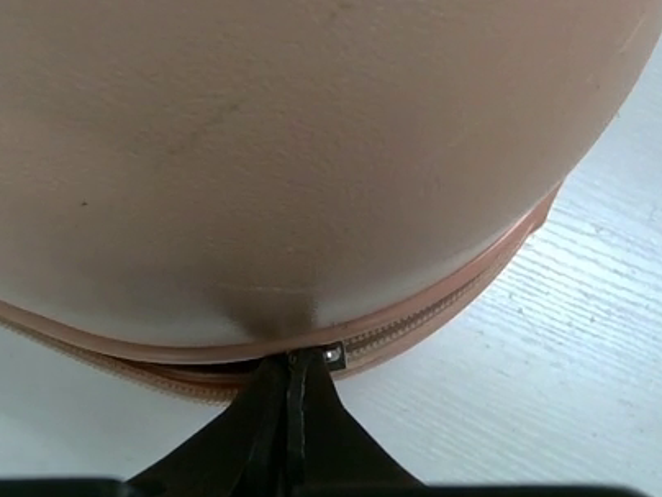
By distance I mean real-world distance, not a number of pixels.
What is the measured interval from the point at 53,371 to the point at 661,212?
0.266 m

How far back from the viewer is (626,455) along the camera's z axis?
10.38 inches

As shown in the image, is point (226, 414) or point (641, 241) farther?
point (641, 241)

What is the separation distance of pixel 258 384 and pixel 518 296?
181 millimetres

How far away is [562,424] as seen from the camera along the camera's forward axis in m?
0.265

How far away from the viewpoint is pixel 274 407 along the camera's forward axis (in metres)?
0.106

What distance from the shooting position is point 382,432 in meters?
0.261

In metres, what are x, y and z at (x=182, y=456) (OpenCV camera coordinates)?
(-0.020, 0.028, 0.085)

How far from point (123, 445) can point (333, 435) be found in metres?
0.191

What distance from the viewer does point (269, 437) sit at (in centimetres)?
9.4

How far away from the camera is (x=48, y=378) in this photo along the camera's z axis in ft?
0.850

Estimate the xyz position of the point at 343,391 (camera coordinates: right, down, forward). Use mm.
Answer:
(5, 58, 263)

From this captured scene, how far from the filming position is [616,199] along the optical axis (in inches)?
11.14

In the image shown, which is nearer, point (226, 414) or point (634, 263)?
point (226, 414)

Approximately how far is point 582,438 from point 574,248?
3.12 inches

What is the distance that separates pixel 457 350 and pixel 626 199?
0.099 metres

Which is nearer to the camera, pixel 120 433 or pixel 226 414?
pixel 226 414

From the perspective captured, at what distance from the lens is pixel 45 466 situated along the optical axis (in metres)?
0.253

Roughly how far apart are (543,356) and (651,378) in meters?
0.046

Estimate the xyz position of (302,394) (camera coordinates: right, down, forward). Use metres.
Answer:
(-0.005, 0.026, 0.112)

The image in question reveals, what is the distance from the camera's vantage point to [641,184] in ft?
0.934
